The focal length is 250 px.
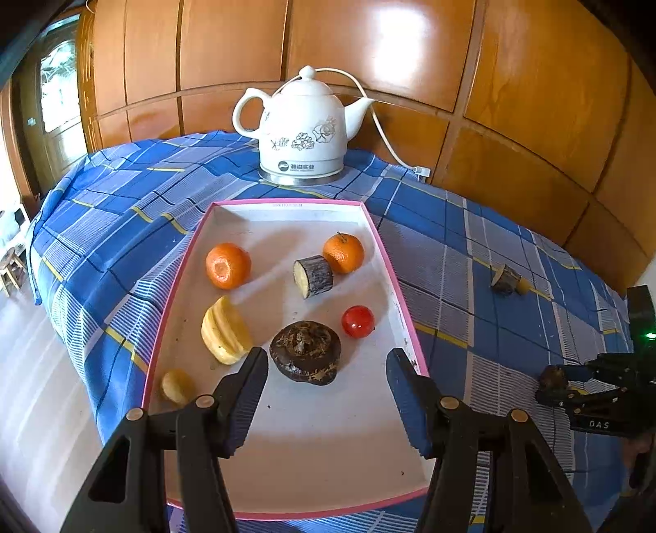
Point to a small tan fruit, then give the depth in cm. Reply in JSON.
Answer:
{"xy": [177, 386], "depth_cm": 13.5}

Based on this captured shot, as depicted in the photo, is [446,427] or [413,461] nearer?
[446,427]

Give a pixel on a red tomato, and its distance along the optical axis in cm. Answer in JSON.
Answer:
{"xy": [357, 321], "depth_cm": 18.8}

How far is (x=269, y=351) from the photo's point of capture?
17.3cm

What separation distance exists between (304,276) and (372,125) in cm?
42.6

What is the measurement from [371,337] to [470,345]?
0.345 feet

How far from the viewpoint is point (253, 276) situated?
0.237 meters

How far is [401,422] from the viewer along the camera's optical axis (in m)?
0.156

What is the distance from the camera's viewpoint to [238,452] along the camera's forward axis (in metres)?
0.132

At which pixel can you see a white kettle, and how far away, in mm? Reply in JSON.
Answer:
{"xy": [304, 127], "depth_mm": 313}

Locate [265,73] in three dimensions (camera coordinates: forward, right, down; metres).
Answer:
(0.422, -0.144, -0.501)

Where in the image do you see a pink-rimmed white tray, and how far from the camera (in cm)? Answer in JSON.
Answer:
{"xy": [369, 287], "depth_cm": 24.1}

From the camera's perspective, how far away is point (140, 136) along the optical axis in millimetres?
655

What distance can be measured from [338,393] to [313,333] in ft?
0.156

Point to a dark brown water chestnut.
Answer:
(305, 353)

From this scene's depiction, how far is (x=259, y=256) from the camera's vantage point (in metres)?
0.256

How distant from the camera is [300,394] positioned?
16.6 cm

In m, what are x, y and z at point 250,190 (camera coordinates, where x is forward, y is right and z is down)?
(0.353, -0.115, -0.147)

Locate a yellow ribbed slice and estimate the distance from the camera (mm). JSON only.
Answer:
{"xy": [224, 331], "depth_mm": 165}

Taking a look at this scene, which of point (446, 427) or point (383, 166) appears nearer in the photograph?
point (446, 427)

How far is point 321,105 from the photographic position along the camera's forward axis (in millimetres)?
304

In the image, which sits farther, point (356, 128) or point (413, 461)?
point (356, 128)

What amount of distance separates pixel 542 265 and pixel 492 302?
0.716 feet
